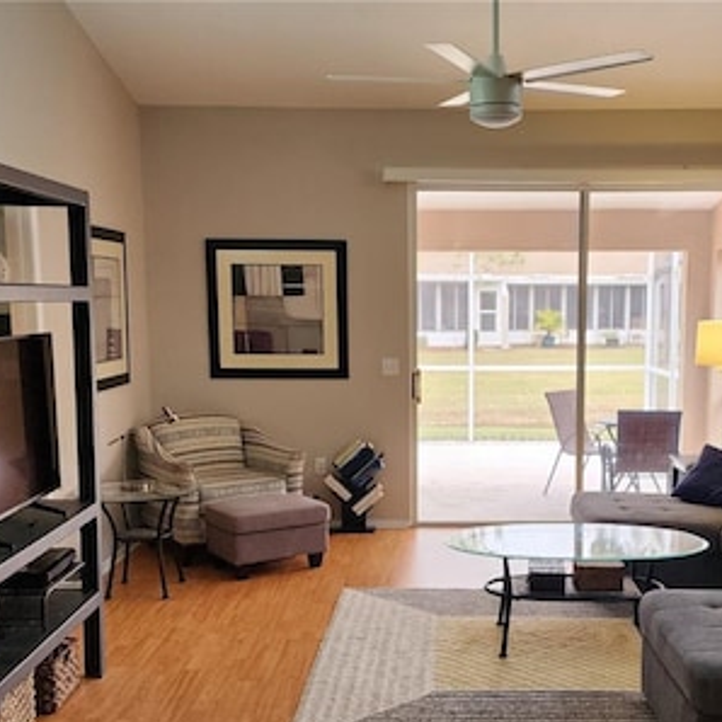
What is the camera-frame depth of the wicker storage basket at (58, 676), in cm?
381.6
